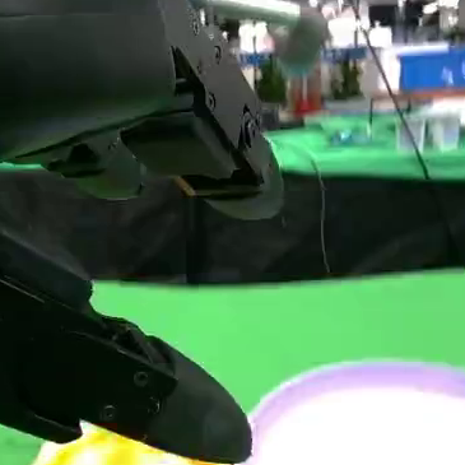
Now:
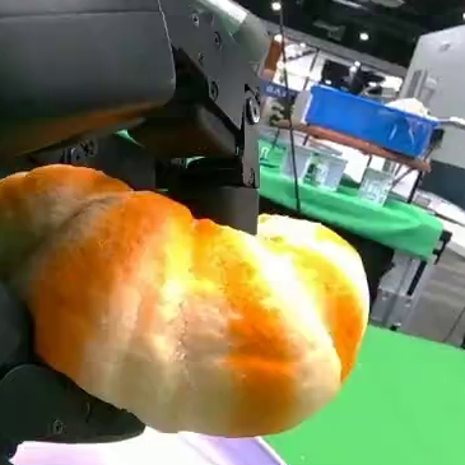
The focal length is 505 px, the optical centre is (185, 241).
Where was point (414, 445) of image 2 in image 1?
out of view
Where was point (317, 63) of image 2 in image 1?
[362, 10]
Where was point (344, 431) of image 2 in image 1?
out of view
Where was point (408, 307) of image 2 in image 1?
out of view
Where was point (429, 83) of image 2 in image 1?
out of view
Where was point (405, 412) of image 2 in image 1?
out of view
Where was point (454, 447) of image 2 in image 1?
out of view
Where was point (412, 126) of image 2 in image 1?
out of view
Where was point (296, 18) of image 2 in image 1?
out of view
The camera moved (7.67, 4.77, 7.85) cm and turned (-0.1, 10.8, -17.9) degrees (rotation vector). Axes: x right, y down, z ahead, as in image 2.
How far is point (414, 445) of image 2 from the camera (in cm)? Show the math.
Match in image 1: out of view, so can't triangulate
Depth by eye ≈ 32.3 cm
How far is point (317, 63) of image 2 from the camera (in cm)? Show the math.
Match in image 1: (362, 10)
Lens distortion: small
Corrected for the turn = (362, 10) rotated by (0.1, -10.8, 17.9) degrees = (320, 70)
Shift in y = 70 - 63 = 7 px, too small to triangulate
Depth by eye ≈ 487.6 cm
